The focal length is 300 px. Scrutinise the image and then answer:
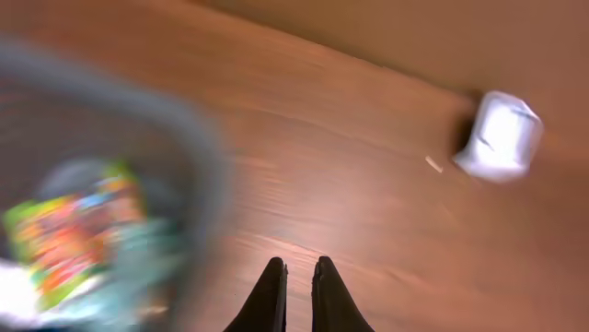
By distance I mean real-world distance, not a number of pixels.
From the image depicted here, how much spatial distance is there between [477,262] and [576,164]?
1.090ft

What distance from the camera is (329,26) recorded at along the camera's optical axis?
1.813 ft

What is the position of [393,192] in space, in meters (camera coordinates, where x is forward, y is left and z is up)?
(0.541, -0.177, -0.045)

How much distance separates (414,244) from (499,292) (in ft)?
0.592

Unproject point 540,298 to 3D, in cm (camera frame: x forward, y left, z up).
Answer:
(54.3, -45.1, -24.0)

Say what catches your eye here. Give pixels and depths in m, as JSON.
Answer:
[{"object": "basket", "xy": [211, 166], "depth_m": 0.496}, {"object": "packet", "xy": [71, 230], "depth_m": 0.390}, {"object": "white scanner", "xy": [499, 136], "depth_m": 0.524}]

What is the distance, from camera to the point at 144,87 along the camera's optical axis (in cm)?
50.6

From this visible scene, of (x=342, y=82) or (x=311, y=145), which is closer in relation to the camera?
(x=311, y=145)

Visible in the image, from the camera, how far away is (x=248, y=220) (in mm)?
486

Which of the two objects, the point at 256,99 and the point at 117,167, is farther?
the point at 256,99

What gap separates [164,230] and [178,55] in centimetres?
30.5

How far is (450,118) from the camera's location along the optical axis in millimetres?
598

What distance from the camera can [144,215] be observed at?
437mm

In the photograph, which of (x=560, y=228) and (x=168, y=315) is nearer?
(x=168, y=315)

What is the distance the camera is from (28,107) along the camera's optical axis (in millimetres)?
467

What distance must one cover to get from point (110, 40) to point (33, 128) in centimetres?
19.1

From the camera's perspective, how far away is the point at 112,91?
49.5 cm

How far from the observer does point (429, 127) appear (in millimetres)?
585
